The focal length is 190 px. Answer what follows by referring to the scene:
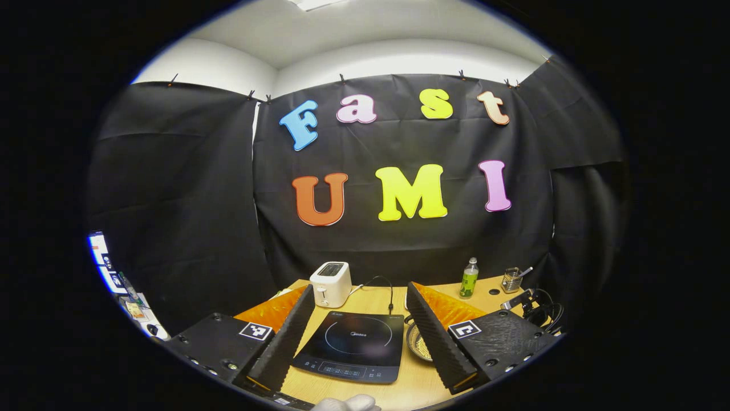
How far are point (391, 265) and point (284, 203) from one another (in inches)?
27.34

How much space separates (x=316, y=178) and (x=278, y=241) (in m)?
0.47

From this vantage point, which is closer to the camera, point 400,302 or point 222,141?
point 400,302

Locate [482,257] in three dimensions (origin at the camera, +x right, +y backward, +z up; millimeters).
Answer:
(624, -780, -291)

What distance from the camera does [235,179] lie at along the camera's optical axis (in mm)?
863

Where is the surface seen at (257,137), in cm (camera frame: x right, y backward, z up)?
(-73.4, -102.5, 55.4)

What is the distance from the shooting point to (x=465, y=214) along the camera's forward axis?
2.628ft

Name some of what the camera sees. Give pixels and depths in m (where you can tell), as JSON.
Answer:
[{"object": "light glove", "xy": [348, 404]}, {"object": "pot", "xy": [417, 342]}, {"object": "cooktop", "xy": [348, 342], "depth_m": 0.373}]

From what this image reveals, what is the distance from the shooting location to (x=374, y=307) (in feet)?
2.04

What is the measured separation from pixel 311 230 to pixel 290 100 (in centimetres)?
101.6

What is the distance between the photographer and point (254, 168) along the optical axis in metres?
1.02

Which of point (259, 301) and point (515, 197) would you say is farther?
point (259, 301)

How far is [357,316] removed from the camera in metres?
0.51

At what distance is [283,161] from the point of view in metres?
0.99

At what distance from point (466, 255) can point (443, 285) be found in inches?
8.76

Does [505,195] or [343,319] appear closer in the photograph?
[343,319]

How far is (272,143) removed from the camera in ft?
3.30

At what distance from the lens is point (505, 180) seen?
28.68 inches
